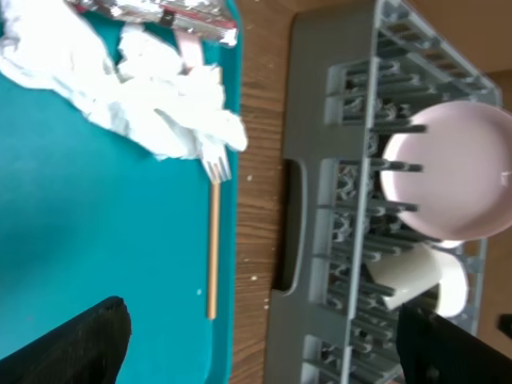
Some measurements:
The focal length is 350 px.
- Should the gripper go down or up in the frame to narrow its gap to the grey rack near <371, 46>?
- Up
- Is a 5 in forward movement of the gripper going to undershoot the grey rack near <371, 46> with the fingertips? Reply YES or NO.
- YES
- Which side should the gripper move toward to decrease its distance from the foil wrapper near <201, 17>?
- Left
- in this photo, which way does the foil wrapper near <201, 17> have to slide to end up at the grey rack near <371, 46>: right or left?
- Right
